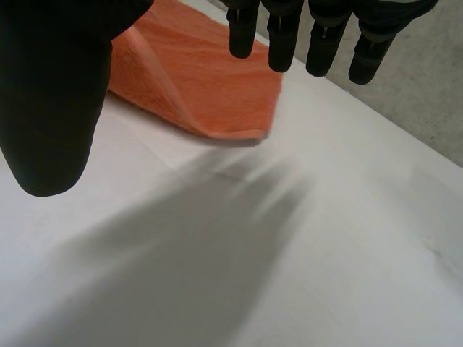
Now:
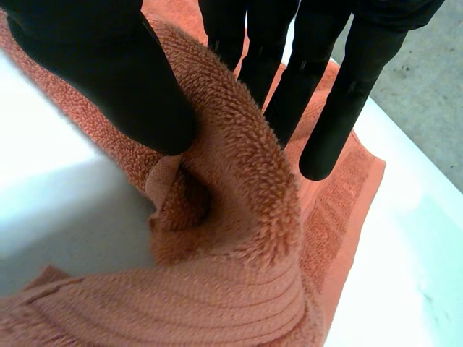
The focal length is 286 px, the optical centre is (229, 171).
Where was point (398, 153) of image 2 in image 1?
[384, 136]
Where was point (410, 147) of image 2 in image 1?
[392, 128]
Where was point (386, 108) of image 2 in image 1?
[363, 97]
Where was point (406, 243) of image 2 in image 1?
[408, 213]
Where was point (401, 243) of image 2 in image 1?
[405, 213]
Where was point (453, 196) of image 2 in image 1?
[440, 163]
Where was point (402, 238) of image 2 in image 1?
[404, 209]
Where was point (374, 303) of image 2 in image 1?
[395, 265]
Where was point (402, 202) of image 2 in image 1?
[397, 179]
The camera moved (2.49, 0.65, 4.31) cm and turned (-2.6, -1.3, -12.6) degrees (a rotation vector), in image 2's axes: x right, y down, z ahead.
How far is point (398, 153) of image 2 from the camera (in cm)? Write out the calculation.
Same point in image 1: (384, 136)
Lens distortion: small
Without the rotation = (384, 136) rotated by (2.6, 1.3, 12.6) degrees = (399, 158)
Parallax in y = 158 - 153 = 5 px, too small to triangulate
Depth ≈ 43.4 cm
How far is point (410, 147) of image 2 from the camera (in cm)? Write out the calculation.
Same point in image 1: (392, 128)
Lens distortion: small
Without the rotation = (392, 128) rotated by (2.6, 1.3, 12.6) degrees = (409, 152)
Parallax in y = 152 - 147 = 5 px, too small to triangulate
Depth ≈ 50.3 cm
